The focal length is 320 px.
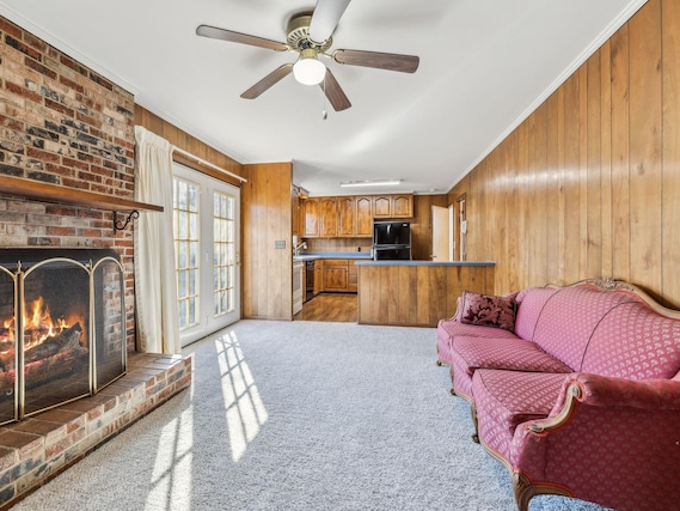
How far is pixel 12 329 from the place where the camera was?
1497mm

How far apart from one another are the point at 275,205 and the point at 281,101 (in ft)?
6.80

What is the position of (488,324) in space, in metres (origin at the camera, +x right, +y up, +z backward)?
(1.26, -0.59, -2.79)

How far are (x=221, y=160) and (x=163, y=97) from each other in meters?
1.46

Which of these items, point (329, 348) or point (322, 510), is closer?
point (322, 510)

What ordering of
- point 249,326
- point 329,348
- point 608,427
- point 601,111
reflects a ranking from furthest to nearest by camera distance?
point 249,326
point 329,348
point 601,111
point 608,427

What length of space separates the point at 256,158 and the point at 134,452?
3.79 m

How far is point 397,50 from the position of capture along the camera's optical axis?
83.9 inches

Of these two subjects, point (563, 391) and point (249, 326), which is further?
point (249, 326)

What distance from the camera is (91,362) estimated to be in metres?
1.81

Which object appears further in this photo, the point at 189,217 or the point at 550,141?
the point at 189,217

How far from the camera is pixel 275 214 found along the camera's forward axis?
4688mm

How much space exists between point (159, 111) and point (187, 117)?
0.25 m

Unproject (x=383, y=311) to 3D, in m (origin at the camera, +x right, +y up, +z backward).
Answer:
(0.60, -0.80, -4.58)

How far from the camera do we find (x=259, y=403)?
220cm

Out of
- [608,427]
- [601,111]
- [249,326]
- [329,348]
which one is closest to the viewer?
[608,427]

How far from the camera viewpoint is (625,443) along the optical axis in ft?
3.79

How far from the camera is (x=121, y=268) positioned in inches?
83.5

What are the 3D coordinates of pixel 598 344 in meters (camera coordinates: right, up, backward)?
(1.28, -0.44, -1.65)

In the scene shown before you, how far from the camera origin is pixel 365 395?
2369 mm

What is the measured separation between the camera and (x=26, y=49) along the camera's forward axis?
178cm

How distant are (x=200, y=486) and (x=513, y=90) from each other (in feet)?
11.2

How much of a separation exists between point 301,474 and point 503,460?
3.00 feet
